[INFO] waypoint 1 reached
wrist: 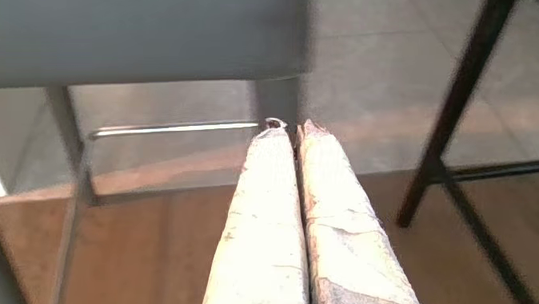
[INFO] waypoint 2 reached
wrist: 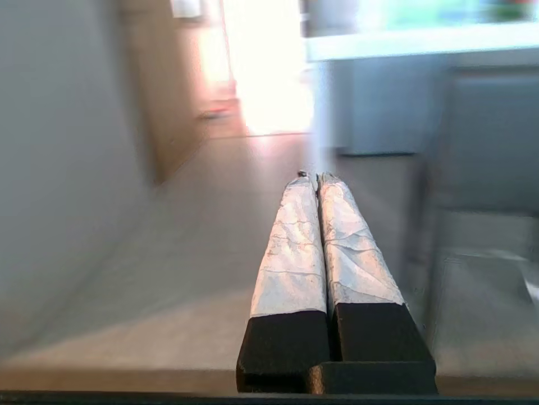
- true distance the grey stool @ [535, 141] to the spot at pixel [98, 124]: 166 centimeters.
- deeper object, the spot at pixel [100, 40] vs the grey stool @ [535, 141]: The spot at pixel [100, 40].
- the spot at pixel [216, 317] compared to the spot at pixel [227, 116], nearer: The spot at pixel [216, 317].
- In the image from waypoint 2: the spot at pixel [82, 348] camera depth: 121 centimeters.
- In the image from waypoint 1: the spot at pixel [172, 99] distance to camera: 132 centimeters.
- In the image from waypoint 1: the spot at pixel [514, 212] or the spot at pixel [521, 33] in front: The spot at pixel [514, 212].
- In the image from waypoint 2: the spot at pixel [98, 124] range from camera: 168 centimeters.
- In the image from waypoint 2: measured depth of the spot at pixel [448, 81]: 58 centimeters.
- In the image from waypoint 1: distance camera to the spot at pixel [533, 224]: 99 centimeters.
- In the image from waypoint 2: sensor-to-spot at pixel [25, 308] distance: 125 centimeters.
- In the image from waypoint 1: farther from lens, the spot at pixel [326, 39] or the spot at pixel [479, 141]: The spot at pixel [326, 39].
